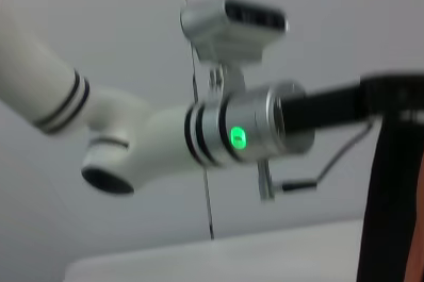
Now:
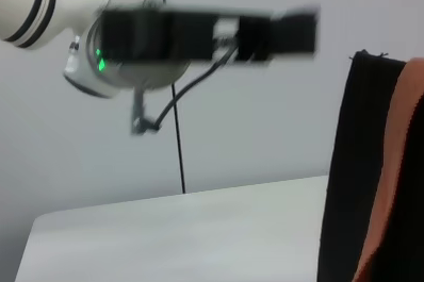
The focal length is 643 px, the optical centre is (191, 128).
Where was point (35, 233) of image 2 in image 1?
[69, 281]
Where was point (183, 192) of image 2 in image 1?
[212, 238]
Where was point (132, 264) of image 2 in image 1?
out of view
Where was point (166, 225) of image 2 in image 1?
[196, 274]
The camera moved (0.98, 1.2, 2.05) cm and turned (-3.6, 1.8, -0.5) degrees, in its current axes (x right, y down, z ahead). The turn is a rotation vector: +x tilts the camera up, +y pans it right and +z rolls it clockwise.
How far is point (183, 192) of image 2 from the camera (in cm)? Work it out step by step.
In image 1: (212, 238)
Lens distortion: small
Corrected for the turn = (212, 238) rotated by (3.6, -1.8, 0.5) degrees = (191, 197)
Shift in x = 191 - 183 = 8 px, too small to triangulate
Depth by eye ≈ 86.4 cm
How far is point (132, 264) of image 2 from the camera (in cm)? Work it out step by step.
In image 1: out of view, so can't triangulate
Depth by eye ≈ 66.1 cm
